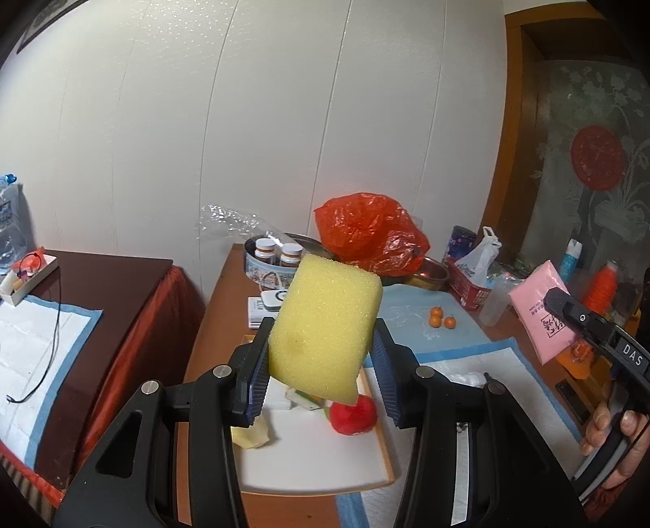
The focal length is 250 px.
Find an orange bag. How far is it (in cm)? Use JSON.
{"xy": [366, 230], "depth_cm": 66.3}
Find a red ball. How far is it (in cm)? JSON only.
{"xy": [357, 418], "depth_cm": 29.6}
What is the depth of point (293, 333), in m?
0.098
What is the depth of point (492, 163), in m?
0.867
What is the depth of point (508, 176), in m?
0.798
